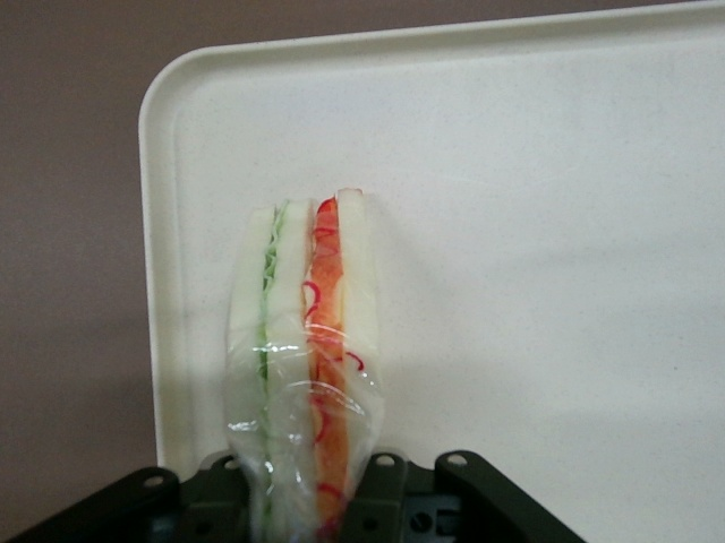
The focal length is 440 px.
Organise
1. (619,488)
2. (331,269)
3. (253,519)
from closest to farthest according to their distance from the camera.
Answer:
(253,519) < (331,269) < (619,488)

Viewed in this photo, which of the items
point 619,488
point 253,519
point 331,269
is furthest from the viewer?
point 619,488

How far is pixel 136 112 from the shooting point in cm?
20.5

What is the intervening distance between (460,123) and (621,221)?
0.267 ft

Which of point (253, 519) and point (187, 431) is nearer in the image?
point (253, 519)

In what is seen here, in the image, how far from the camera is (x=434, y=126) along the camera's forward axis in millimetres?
195

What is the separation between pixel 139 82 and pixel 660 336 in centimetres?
26.1

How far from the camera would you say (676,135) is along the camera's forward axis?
7.42 inches

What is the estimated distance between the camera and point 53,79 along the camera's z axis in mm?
208

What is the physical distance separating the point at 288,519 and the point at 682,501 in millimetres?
177

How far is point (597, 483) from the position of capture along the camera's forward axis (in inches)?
7.36

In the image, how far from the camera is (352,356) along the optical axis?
0.401 feet

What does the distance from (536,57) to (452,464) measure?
176 mm

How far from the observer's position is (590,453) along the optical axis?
0.615ft

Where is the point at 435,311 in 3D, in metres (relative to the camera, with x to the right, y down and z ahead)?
(0.031, 0.015, 0.192)

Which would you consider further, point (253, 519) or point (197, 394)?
point (197, 394)

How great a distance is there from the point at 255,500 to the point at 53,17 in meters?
0.238

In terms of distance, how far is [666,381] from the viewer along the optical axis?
186 millimetres

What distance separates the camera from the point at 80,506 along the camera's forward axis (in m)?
0.092

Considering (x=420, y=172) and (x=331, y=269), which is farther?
(x=420, y=172)

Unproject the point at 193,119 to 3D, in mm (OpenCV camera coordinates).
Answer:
(-79, -73, 201)

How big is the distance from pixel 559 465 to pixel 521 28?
191 mm

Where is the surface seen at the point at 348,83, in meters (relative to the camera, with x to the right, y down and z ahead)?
(-0.008, -0.088, 0.197)
